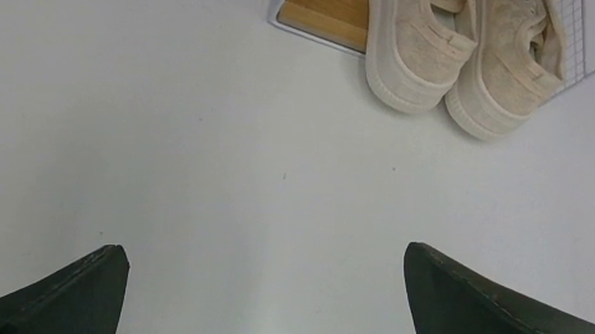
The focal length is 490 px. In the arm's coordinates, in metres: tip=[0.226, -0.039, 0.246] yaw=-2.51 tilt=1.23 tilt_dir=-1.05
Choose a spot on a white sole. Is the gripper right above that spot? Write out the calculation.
White sole: pixel (394, 82)
Spot straight below the gripper: (170, 320)
Error right in the image: about 0.180 m
Error up in the image: about 0.208 m
Image right, in the arm's axes = (cos(yaw), sin(yaw)) = (cos(-2.51), sin(-2.51)) = (-0.807, -0.590)
Image up, in the arm's axes = (-sin(yaw), cos(yaw)) = (0.590, -0.807)
Move = error right * image right + error up * image up = 0.180 * (-0.807, -0.590) + 0.208 * (0.590, -0.807) = (-0.023, -0.274) m
Goal = tip + move = (0.226, -0.039) + (-0.023, -0.274) = (0.203, -0.313) m
Length of the move = sqrt((-0.023)^2 + (-0.274)^2) = 0.275 m
Lined up (within 0.02 m)? 0.275 >= 0.02, so no
